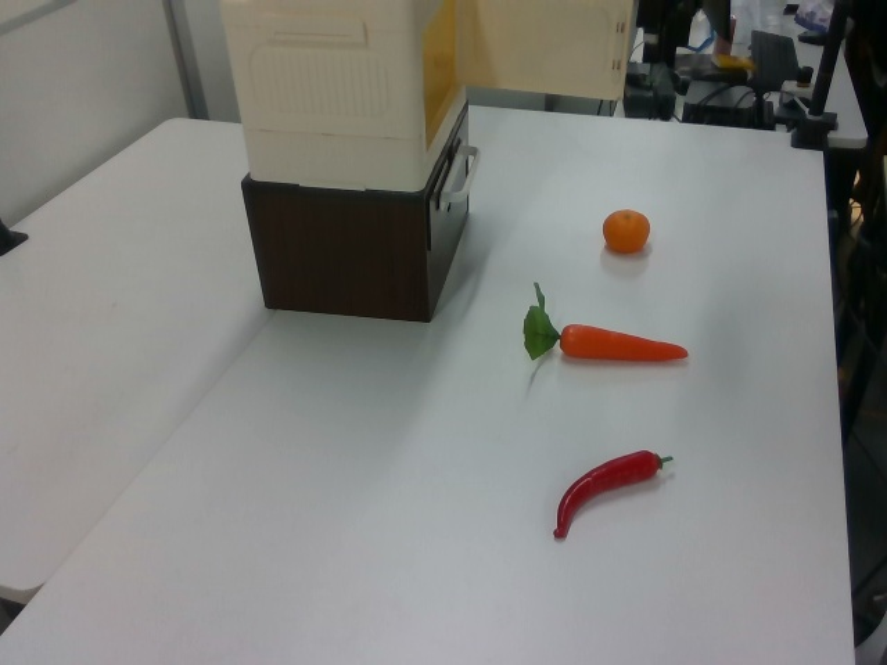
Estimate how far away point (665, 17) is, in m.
1.027
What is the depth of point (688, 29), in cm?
110.9
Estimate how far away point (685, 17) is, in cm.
110.4
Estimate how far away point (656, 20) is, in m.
1.010
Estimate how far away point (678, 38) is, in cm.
112.2
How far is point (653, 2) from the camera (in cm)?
100.4
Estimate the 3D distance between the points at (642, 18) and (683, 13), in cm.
11.8
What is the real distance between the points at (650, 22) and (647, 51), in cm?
4.2
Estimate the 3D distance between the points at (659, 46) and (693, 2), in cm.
8.8
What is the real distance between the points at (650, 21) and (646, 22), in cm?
0.5
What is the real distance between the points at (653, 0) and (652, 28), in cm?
3.1
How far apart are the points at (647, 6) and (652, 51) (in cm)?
5.9
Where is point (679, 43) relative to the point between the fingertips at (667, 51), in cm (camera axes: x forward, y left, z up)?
2.9, -2.4, 2.1
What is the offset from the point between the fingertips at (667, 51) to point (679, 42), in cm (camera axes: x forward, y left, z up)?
2.8, -2.4, 2.2
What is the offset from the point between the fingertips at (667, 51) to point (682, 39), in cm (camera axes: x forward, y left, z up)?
2.4, -2.7, 2.5
